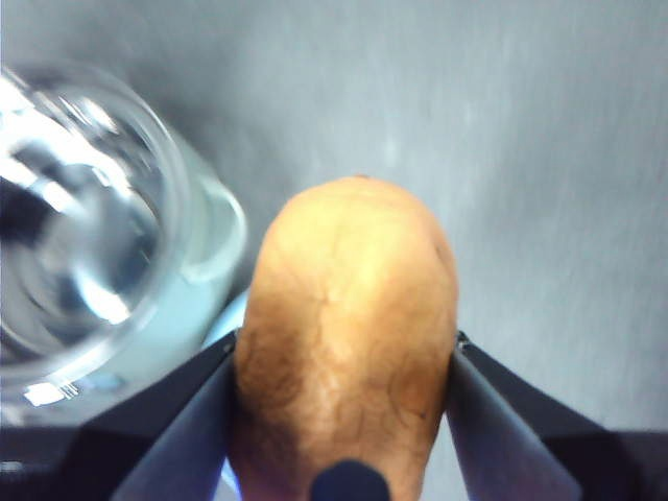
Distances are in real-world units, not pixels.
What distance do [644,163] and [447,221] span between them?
189mm

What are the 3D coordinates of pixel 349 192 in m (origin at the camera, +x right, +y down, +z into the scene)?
(0.002, -0.013, 0.109)

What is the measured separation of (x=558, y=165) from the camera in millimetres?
441

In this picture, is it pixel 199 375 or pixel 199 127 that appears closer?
pixel 199 375

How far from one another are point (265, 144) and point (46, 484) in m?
0.43

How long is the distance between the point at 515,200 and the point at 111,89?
0.35m

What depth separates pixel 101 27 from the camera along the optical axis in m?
0.51

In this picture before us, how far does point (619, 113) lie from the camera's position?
447 mm

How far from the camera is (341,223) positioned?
10.1 cm

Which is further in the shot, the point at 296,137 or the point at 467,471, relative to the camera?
the point at 296,137

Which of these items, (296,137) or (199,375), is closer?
(199,375)

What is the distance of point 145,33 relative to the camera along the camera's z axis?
49.9cm

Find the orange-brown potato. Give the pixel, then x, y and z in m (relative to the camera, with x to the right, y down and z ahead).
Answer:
(344,334), at (0.000, 0.017, 0.091)

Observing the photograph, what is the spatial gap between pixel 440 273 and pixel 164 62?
1.574 ft

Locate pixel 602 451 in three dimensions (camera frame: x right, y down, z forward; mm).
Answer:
(35, 27, 63)

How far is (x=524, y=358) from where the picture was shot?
0.41m

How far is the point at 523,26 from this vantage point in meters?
0.47

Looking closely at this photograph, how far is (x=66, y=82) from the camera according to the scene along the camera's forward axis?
0.34 meters
